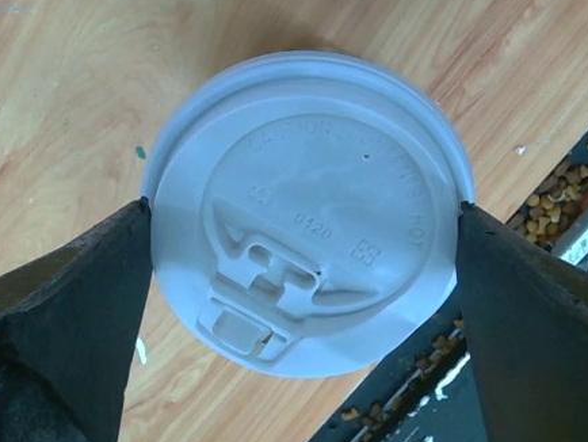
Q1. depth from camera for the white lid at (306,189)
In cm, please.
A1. 14.6

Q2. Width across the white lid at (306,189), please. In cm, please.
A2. 8.0

